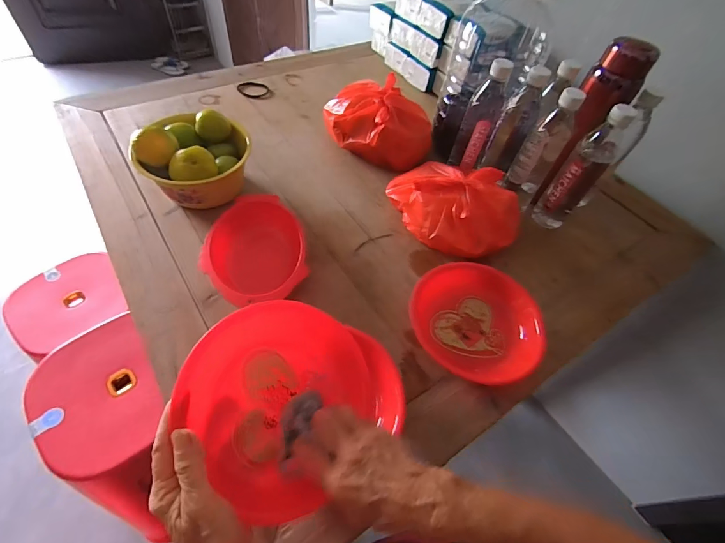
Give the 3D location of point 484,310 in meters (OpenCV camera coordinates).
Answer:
(0.186, 0.060, 0.557)

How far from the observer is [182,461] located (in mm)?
271

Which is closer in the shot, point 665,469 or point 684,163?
point 684,163

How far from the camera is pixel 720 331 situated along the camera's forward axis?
0.78 meters

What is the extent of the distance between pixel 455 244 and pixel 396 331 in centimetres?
18.7

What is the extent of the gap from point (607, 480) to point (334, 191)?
131.1cm

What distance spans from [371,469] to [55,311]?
38.56 inches

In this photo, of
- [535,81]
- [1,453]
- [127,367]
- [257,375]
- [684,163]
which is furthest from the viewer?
[1,453]

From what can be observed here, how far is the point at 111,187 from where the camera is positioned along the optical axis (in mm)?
633

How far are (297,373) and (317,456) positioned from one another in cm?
9.4

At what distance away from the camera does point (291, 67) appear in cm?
94.8

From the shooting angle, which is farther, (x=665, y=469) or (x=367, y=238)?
(x=665, y=469)

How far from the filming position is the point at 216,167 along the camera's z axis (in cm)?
58.5

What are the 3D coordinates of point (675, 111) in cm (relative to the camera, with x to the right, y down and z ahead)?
(72.8, -37.3, 85.6)

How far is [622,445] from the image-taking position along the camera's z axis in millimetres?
1132

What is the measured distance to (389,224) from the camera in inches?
25.58

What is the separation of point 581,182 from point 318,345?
1.658 feet

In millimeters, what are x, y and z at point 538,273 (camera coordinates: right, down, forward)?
(304, 3, 632)

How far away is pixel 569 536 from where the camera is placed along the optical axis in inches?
10.45

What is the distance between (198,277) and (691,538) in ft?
5.05

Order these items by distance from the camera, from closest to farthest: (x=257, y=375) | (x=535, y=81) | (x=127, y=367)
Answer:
1. (x=257, y=375)
2. (x=535, y=81)
3. (x=127, y=367)

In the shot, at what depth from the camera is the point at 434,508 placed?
27.4 centimetres

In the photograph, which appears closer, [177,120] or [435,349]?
[435,349]
